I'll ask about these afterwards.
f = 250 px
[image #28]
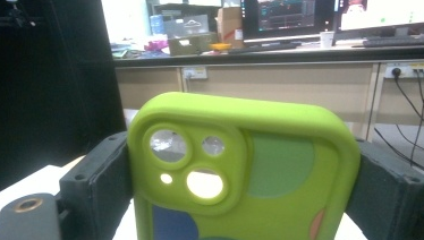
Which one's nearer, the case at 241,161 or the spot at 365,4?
the case at 241,161
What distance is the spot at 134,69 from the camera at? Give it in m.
roughly 1.91 m
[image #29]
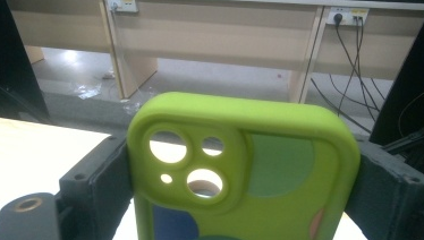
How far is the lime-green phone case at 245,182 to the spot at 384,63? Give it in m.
roughly 1.53 m
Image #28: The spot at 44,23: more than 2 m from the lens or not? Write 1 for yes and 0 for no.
0
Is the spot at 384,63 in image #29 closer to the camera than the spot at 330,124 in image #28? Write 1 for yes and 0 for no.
0
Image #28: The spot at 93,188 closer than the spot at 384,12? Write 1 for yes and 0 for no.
1
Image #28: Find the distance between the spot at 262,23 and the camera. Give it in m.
roughly 1.79 m
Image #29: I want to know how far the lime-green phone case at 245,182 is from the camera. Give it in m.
roughly 0.07 m
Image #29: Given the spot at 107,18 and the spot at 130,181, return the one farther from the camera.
the spot at 107,18
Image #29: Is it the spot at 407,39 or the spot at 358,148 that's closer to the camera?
the spot at 358,148
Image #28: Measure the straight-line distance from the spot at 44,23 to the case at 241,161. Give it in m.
roughly 1.61 m
